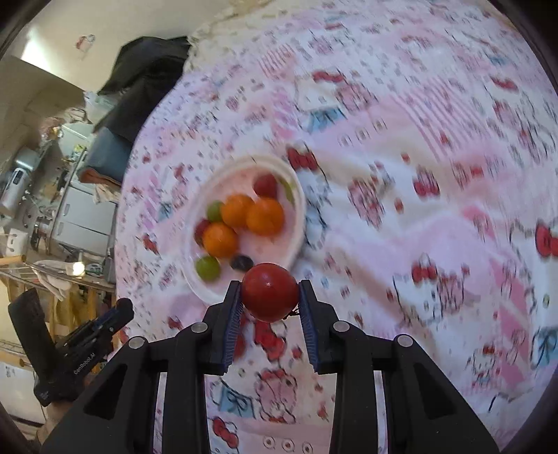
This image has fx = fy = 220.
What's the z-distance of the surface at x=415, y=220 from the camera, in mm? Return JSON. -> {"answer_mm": 160}
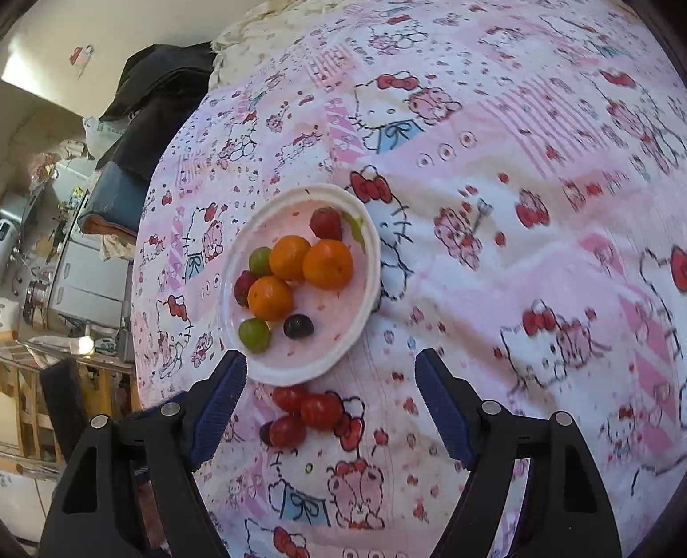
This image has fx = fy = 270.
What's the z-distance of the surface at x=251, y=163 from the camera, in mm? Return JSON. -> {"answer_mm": 369}
